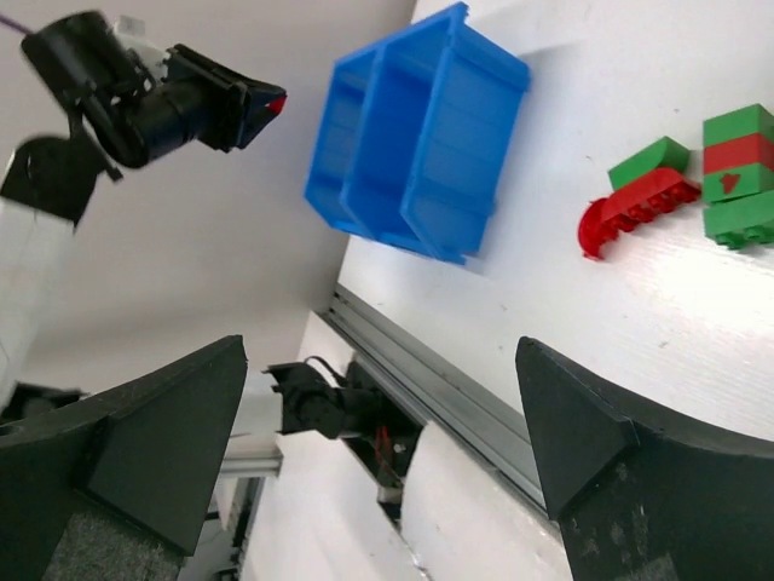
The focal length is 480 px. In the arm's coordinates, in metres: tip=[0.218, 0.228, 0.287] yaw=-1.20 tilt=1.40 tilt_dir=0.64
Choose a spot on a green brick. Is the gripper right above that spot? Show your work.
Green brick: at (662, 154)
Spot straight below the gripper: (763, 409)
Error right in the image: about -0.004 m
Error up in the image: about 0.173 m
Image right, in the arm's axes = (cos(yaw), sin(yaw)) = (cos(-1.20), sin(-1.20)) = (0.362, -0.932)
Image up, in the arm's axes = (-sin(yaw), cos(yaw)) = (0.932, 0.362)
Move = error right * image right + error up * image up = -0.004 * (0.362, -0.932) + 0.173 * (0.932, 0.362) = (0.160, 0.066) m
Goal = tip + move = (0.218, 0.228) + (0.160, 0.066) = (0.378, 0.294) m
Distance to move = sqrt(0.160^2 + 0.066^2) = 0.173 m
Lined up (within 0.02 m)? 0.173 >= 0.02, so no
